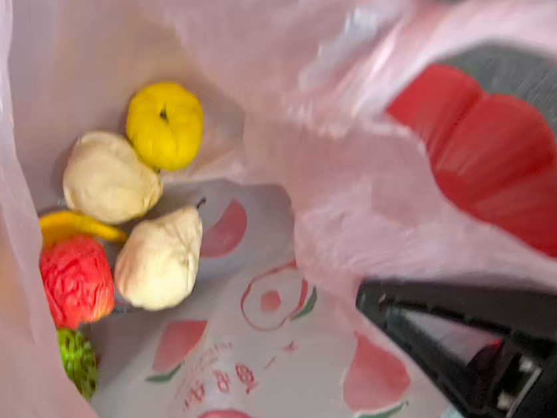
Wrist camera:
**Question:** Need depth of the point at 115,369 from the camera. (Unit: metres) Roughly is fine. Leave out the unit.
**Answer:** 0.36

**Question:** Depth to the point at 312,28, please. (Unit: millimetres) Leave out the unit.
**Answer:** 121

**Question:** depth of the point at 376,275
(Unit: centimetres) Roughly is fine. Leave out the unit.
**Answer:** 22

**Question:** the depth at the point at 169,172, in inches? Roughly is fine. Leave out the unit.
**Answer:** 17

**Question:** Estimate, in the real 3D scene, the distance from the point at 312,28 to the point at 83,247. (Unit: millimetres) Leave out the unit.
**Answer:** 277

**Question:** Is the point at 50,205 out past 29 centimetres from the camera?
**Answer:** Yes

